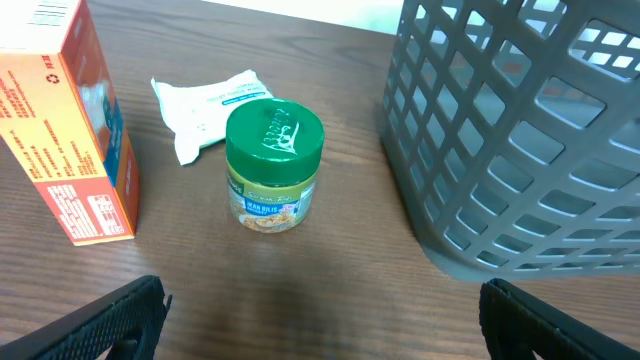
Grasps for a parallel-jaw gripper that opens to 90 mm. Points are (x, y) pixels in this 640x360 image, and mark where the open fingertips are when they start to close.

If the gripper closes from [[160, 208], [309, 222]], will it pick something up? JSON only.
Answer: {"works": false, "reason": "misses"}

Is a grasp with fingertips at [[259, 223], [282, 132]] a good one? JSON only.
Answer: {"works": false, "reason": "blocked"}

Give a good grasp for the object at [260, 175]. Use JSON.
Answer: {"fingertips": [[212, 153], [331, 163]]}

